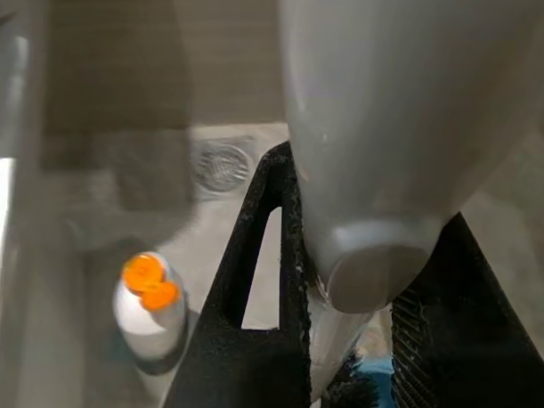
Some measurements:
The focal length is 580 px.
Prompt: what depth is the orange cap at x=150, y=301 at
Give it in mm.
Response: Approx. 437 mm.

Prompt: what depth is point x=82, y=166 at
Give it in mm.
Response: Approx. 811 mm.

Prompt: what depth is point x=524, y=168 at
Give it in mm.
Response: Approx. 853 mm.

